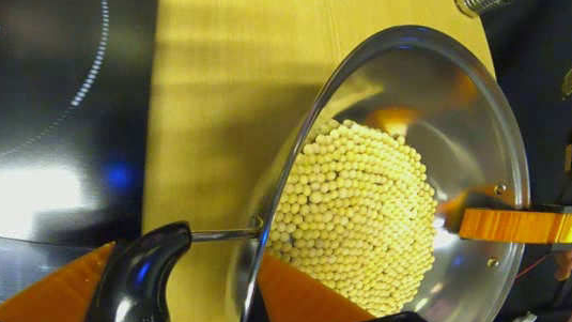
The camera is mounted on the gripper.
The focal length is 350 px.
measured depth of pixel (152, 121)	0.25m
pixel (370, 190) distance to camera	0.24m
pixel (372, 220) or pixel (134, 128) in front	pixel (134, 128)
distance from pixel (370, 183) to pixel (152, 121)	0.17m
pixel (370, 183) camera distance	0.24m
pixel (303, 211) to pixel (370, 190) straight line	0.06m
pixel (303, 211) depth estimate	0.21m
pixel (395, 40) z-depth	0.17m
